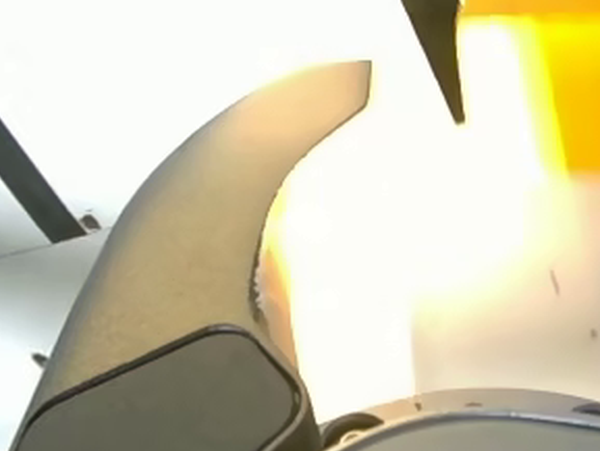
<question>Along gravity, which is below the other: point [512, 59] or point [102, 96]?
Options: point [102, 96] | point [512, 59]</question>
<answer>point [102, 96]</answer>
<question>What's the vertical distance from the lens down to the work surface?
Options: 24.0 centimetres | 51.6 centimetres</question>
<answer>24.0 centimetres</answer>
